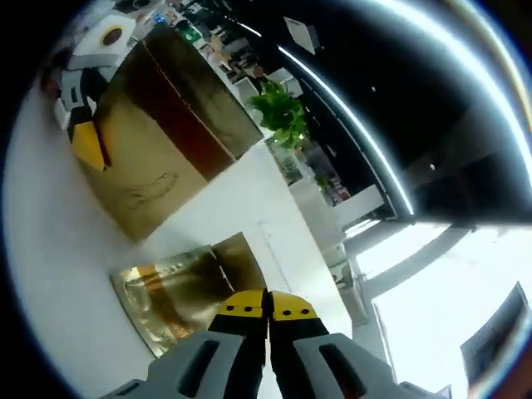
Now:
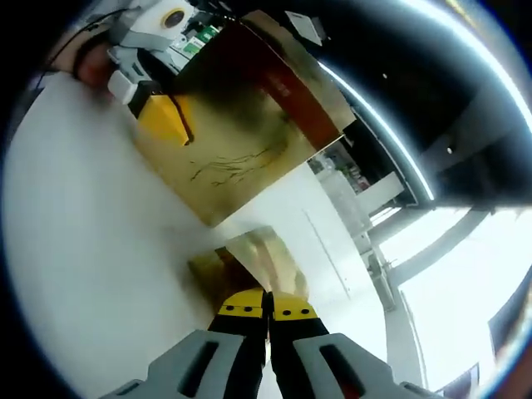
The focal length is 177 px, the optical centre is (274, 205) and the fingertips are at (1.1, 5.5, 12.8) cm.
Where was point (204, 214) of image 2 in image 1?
[132, 232]
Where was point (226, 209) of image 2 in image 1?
[148, 227]
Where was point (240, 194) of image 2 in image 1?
[155, 215]
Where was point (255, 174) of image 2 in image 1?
[163, 198]
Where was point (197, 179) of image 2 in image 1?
[117, 203]
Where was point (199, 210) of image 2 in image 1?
[128, 228]
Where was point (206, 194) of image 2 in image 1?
[129, 215]
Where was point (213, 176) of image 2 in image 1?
[126, 202]
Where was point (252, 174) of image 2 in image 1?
[160, 199]
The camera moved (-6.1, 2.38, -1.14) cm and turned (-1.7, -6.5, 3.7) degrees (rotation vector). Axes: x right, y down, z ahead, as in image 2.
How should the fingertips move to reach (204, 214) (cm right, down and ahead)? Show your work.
Same point in image 1: (132, 232)
Lens distortion: too large to triangulate
Estimated depth ≈ 16.3 cm
Right of the camera ≈ -6.8 cm
Down from the camera ≈ 0.9 cm
From the fingertips = (right, down, depth) - fingertips = (-6.8, 0.9, 16.3) - (1.1, 5.5, 12.8) = (-7.9, -4.6, 3.5) cm
Would the fingertips close on that exact spot? no
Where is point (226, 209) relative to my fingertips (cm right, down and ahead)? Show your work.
Same point in image 1: (148, 227)
Lens distortion: too large to triangulate
Estimated depth ≈ 15.8 cm
Right of the camera = (x - centre x) × depth / focal length = (226 - 274) × 15.8 / 177 = -4.3 cm
Down from the camera = (y - centre y) × depth / focal length = (209 - 205) × 15.8 / 177 = 0.4 cm
From the fingertips = (right, down, depth) - fingertips = (-4.3, 0.4, 15.8) - (1.1, 5.5, 12.8) = (-5.4, -5.1, 3.0) cm
Would the fingertips close on that exact spot? no
